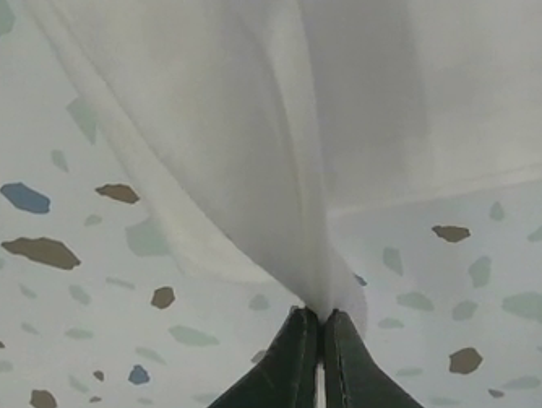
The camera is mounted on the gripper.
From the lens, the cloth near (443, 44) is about 0.167 meters away.
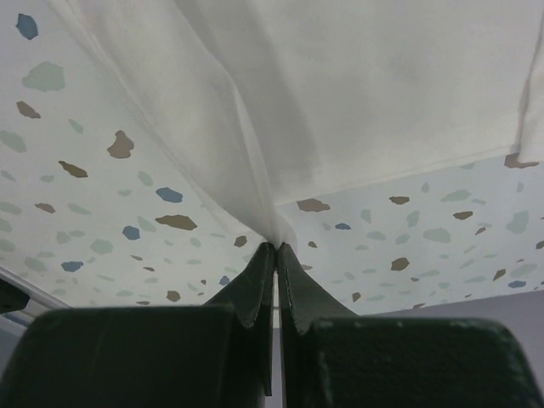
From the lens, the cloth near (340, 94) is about 0.155 meters away.
